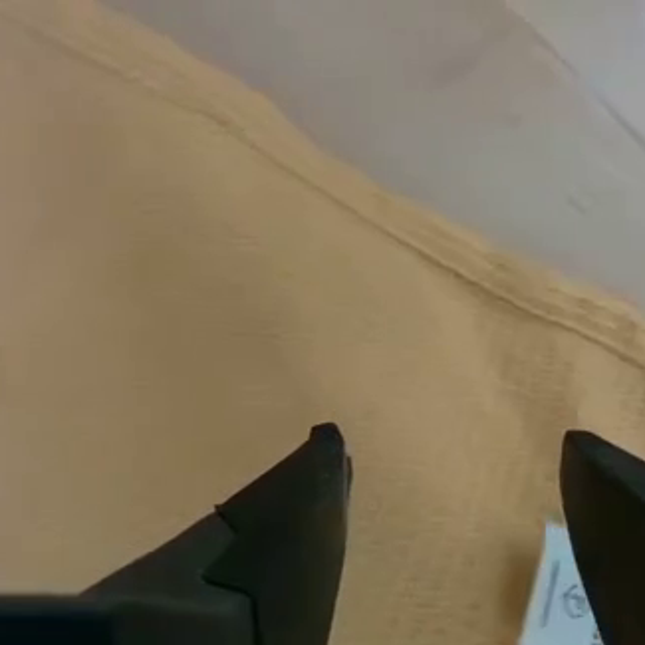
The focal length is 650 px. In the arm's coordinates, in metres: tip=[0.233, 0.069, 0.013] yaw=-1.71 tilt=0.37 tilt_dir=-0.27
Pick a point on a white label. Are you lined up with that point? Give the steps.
White label: at (550, 606)
Where the gripper would land: (452, 436)
Gap right in the picture: about 0.023 m
Gap up in the picture: about -0.038 m
Picture right, in the arm's axes = (cos(yaw), sin(yaw)) = (cos(-1.71), sin(-1.71)) = (-0.139, -0.990)
Picture up, in the arm's axes = (-sin(yaw), cos(yaw)) = (0.990, -0.139)
Move = gap right * picture right + gap up * picture up = 0.023 * (-0.139, -0.990) + (-0.038) * (0.990, -0.139) = (-0.041, -0.017) m
Goal = tip + move = (0.233, 0.069) + (-0.041, -0.017) = (0.192, 0.052) m
Length of the move = sqrt((-0.041)^2 + (-0.017)^2) = 0.044 m
Lined up (within 0.02 m)? 0.044 >= 0.02, so no
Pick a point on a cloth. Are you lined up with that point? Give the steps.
Cloth: at (439, 473)
Where the gripper would land: (452, 436)
Gap right in the picture: about -0.003 m
Gap up in the picture: about -0.008 m
Picture right, in the arm's axes = (cos(yaw), sin(yaw)) = (cos(-1.71), sin(-1.71)) = (-0.139, -0.990)
Picture up, in the arm's axes = (-sin(yaw), cos(yaw)) = (0.990, -0.139)
Move = gap right * picture right + gap up * picture up = -0.003 * (-0.139, -0.990) + (-0.008) * (0.990, -0.139) = (-0.008, 0.004) m
Goal = tip + move = (0.233, 0.069) + (-0.008, 0.004) = (0.225, 0.073) m
Length of the move = sqrt((-0.008)^2 + 0.004^2) = 0.009 m
Lined up (within 0.02 m)? 0.009 < 0.02, so yes
